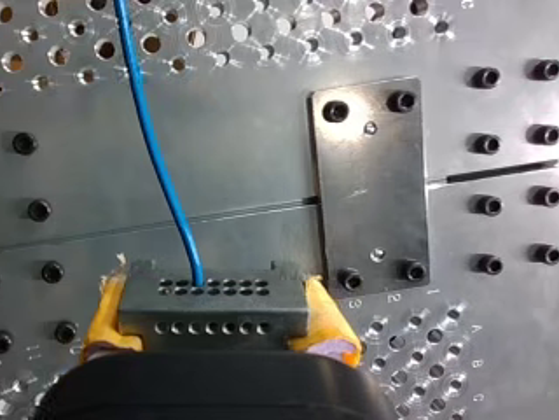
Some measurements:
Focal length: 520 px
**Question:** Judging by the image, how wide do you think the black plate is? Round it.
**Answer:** 2 inches.

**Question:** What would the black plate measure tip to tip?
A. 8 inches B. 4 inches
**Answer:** B

